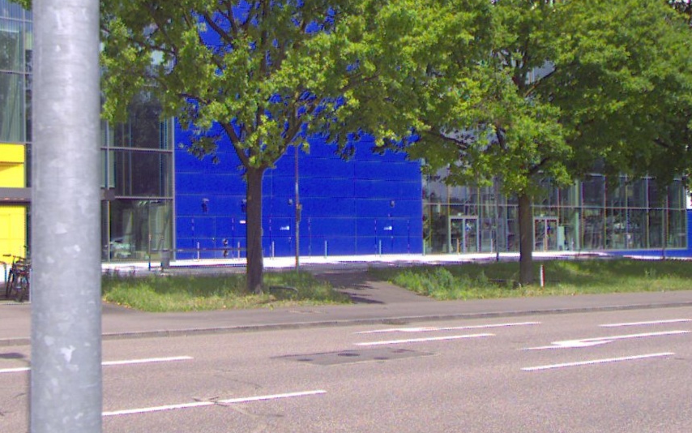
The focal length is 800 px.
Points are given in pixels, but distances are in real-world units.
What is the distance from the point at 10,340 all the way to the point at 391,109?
1321cm

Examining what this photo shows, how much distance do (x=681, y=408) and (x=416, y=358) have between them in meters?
3.73

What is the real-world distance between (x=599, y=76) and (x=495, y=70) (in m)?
6.59

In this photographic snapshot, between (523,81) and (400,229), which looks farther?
(400,229)

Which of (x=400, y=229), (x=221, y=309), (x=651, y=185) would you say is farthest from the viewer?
(x=400, y=229)

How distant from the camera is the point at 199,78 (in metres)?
19.3

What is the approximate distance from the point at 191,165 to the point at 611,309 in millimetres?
23322

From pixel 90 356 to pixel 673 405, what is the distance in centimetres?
701

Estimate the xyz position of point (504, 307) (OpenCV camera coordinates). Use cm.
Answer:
(387, 219, 2078)

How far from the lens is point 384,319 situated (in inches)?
685

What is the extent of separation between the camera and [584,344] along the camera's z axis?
12.4 metres

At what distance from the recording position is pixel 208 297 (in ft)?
65.7

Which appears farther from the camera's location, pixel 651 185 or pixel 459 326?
pixel 651 185

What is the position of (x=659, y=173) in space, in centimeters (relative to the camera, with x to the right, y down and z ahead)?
(1277, -170, 3551)

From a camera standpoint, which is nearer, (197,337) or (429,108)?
(197,337)

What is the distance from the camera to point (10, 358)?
10.2m

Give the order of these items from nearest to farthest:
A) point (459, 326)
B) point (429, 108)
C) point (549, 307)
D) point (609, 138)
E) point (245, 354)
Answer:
point (245, 354) → point (459, 326) → point (549, 307) → point (429, 108) → point (609, 138)

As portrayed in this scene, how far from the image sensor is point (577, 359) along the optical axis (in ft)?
35.6

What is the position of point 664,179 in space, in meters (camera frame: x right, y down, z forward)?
(13.08, -1.47, 35.84)

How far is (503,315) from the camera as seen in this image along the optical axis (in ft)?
62.2

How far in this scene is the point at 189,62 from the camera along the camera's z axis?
62.2 ft

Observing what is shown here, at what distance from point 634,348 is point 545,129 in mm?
14187

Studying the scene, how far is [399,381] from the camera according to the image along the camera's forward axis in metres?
8.74
